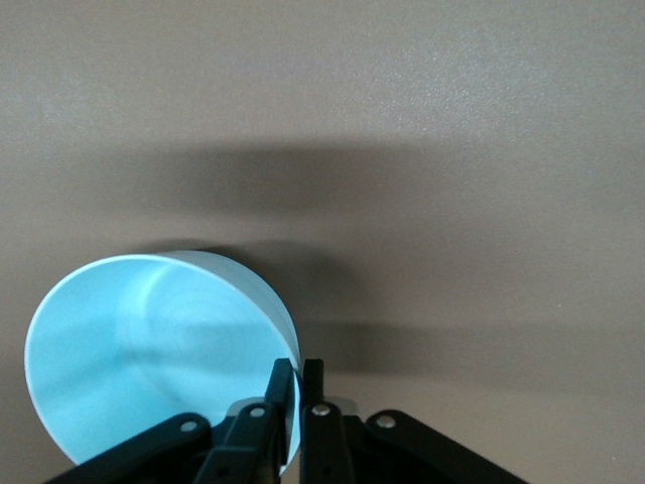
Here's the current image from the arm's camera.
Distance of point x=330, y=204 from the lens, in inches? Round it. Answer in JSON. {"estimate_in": 7}
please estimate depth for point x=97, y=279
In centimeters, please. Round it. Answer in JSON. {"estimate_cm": 17}
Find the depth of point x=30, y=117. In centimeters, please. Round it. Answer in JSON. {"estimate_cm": 19}
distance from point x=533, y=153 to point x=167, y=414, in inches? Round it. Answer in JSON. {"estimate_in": 9}
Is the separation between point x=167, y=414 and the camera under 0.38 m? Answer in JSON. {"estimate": true}
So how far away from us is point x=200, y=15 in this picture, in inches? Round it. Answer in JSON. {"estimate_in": 6}
